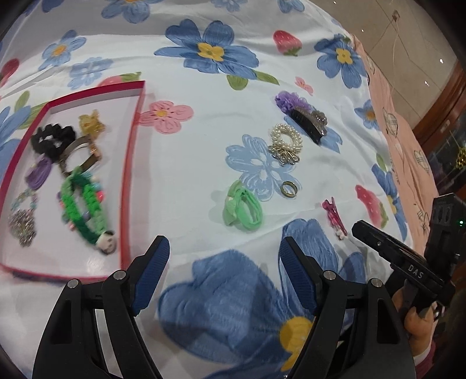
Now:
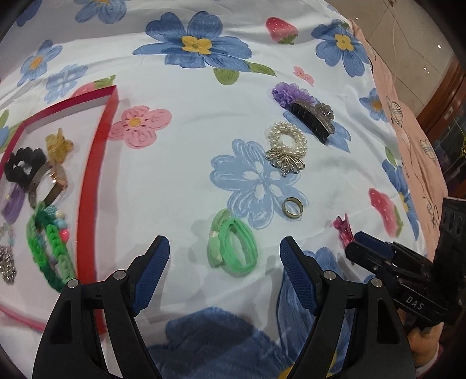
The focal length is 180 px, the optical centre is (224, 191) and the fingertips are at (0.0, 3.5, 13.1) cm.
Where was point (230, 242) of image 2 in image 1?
[242, 206]
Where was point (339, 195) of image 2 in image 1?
[328, 184]
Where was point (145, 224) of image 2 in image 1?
[174, 190]
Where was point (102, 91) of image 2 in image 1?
[132, 84]
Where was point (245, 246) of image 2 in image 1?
[253, 210]
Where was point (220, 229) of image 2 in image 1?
[235, 195]
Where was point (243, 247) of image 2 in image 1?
[251, 212]
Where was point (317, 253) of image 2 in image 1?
[308, 222]
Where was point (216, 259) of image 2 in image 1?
[232, 215]
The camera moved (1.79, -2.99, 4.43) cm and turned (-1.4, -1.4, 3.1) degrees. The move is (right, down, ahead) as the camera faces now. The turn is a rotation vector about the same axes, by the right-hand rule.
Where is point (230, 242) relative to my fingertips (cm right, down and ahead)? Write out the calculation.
Match in image 1: (242, 206)
Lens distortion: small
With the camera's turn undone = (242, 206) rotated by (1.4, 1.4, -3.1) degrees = (247, 201)
Parallax in y = 201 - 242 = -41 px
Pixels from centre = 201 - 191 = 10 px
Depth = (focal length × move down - pixels from centre × move ahead) / parallax = (180 × (-2.99) - 10 × 4.43) / (-41) = (-538.2 - 44.3) / (-41) = -582.5 / (-41) = 14.2 cm
Right of the camera = (x - centre x) × depth / focal length = (230 - 224) × 14.2 / 180 = 0.5 cm
Down from the camera = (y - centre y) × depth / focal length = (242 - 191) × 14.2 / 180 = 4.0 cm
Offset = (right, down, depth) - fingertips = (0.5, 4.0, 14.2) - (0.0, 3.5, 13.1) = (0.5, 0.5, 1.1) cm
Between the fingers? maybe
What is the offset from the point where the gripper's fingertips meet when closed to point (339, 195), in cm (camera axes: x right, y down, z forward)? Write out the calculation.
Match in image 1: (328, 184)
Lens distortion: too large to triangulate
Estimated depth ≈ 20.3 cm
Right of the camera ≈ 15.2 cm
Down from the camera ≈ 0.5 cm
Offset = (right, down, depth) - fingertips = (15.2, 0.5, 20.3) - (0.0, 3.5, 13.1) = (15.2, -3.0, 7.2) cm
Between the fingers? no
